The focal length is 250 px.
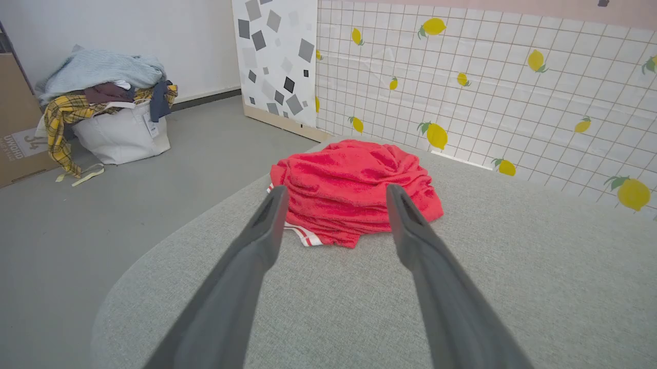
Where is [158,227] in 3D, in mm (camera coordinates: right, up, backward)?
(-555, -171, -824)

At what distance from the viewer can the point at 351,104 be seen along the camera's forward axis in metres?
1.119

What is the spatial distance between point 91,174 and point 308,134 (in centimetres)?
98.2

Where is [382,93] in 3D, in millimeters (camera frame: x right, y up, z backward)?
(225, 334, -1016)

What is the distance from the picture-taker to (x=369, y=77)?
1.019m

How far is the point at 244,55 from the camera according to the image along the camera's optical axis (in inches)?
52.56

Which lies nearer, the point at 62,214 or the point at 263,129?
the point at 62,214

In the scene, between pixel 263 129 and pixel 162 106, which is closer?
pixel 162 106

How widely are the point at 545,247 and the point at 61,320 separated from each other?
96.2cm

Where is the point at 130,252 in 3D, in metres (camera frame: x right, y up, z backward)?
(-0.583, -0.231, -0.736)

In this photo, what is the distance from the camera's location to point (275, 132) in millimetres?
1426

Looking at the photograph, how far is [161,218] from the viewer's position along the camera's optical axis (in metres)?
0.860

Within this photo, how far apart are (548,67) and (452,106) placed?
0.921 ft

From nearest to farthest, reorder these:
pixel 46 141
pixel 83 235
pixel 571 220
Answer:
pixel 571 220 → pixel 83 235 → pixel 46 141

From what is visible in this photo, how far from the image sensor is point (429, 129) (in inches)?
38.42

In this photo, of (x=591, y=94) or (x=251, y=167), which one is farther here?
(x=251, y=167)

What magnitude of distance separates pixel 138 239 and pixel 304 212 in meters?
0.764

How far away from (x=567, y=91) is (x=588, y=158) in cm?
21.7

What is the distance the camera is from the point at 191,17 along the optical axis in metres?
1.477

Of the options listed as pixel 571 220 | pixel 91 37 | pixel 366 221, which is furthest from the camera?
pixel 91 37

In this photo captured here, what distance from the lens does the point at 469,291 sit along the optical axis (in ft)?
0.231

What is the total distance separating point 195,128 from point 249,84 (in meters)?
0.406

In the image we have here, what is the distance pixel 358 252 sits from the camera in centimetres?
27.2
